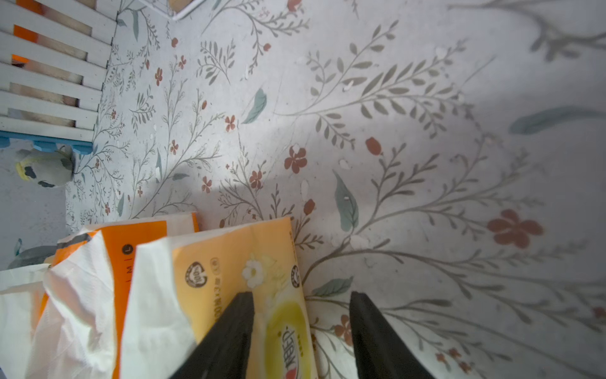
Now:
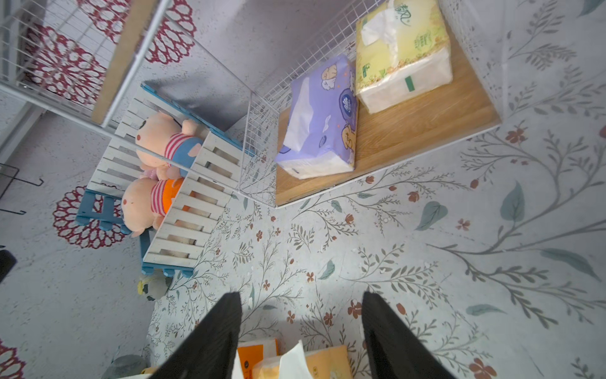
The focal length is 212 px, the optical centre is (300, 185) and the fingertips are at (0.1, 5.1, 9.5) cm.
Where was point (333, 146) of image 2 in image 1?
out of view
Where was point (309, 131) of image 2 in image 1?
out of view
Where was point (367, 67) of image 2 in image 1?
out of view
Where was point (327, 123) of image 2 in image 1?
out of view
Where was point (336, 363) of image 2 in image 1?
[264, 245]
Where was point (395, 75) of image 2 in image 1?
out of view
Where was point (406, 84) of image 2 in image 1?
out of view
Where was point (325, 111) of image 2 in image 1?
out of view
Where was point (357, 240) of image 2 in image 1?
[305, 39]
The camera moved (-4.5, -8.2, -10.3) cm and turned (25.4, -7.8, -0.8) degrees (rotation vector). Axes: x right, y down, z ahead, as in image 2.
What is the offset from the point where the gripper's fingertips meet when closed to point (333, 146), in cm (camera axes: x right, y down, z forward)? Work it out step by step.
Same point in image 1: out of view, so can't triangulate
Estimated depth ≈ 24.3 cm
Right of the camera ≈ 3.8 cm
Down from the camera ≈ -4.2 cm
From the fingertips = (right, down, depth) − fingertips = (3.8, -4.2, 24.3) − (0.1, 5.1, 9.5) = (3.7, -9.3, 14.8) cm
Between the fingers? no
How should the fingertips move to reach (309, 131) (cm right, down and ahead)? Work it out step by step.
Same point in image 1: out of view, so can't triangulate
Estimated depth ≈ 26.5 cm
Right of the camera ≈ 1.1 cm
Down from the camera ≈ -6.3 cm
From the fingertips = (right, down, depth) − fingertips = (1.1, -6.3, 26.5) − (0.1, 5.1, 9.5) = (1.0, -11.4, 17.0) cm
Between the fingers? no
